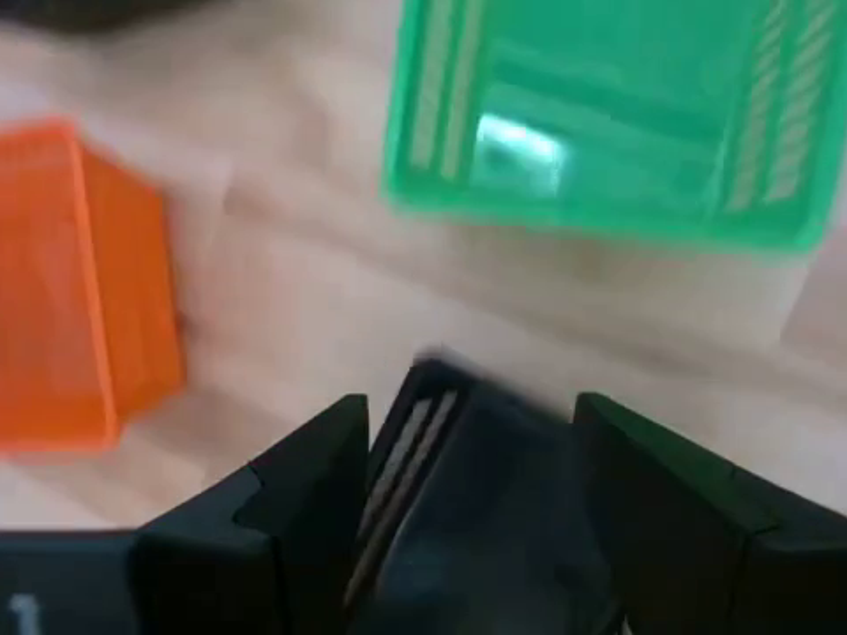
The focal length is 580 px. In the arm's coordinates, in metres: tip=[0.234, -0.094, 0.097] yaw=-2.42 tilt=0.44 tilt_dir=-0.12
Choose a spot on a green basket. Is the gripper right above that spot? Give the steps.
Green basket: pixel (627, 117)
Going straight down, the gripper lands at: (536, 364)
Offset right in the picture ≈ 0.030 m
Offset up in the picture ≈ 0.087 m
Picture right, in the arm's axes = (cos(yaw), sin(yaw)) = (cos(-2.42), sin(-2.42)) = (-0.751, -0.661)
Picture up, in the arm's axes = (-sin(yaw), cos(yaw)) = (0.661, -0.751)
Move = offset right × picture right + offset up × picture up = 0.030 × (-0.751, -0.661) + 0.087 × (0.661, -0.751) = (0.035, -0.085) m
New position = tip + move = (0.234, -0.094) + (0.035, -0.085) = (0.269, -0.179) m
Length of the move = √(0.035² + (-0.085)²) = 0.092 m
Lined up (within 0.02 m)? 0.092 ≥ 0.02, so no
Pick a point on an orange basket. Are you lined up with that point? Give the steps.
Orange basket: pixel (14, 350)
Going straight down, the gripper lands at: (536, 364)
Offset right in the picture ≈ -0.242 m
Offset up in the picture ≈ 0.000 m
Picture right, in the arm's axes = (cos(yaw), sin(yaw)) = (cos(-2.42), sin(-2.42)) = (-0.751, -0.661)
Picture up, in the arm's axes = (-sin(yaw), cos(yaw)) = (0.661, -0.751)
Move = offset right × picture right + offset up × picture up = -0.242 × (-0.751, -0.661) + 0.000 × (0.661, -0.751) = (0.182, 0.160) m
New position = tip + move = (0.234, -0.094) + (0.182, 0.160) = (0.416, 0.066) m
Length of the move = √(0.182² + 0.160²) = 0.242 m
Lined up (within 0.02 m)? 0.242 ≥ 0.02, so no
